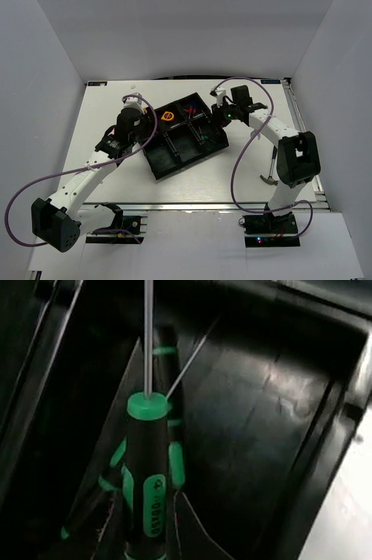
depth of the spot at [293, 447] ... 24.6 cm
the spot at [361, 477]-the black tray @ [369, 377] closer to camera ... the black tray @ [369, 377]
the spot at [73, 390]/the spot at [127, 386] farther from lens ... the spot at [127, 386]
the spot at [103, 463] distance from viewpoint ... 26.3 cm
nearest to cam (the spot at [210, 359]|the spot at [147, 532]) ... the spot at [147, 532]
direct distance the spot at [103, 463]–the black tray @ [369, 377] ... 14.6 cm
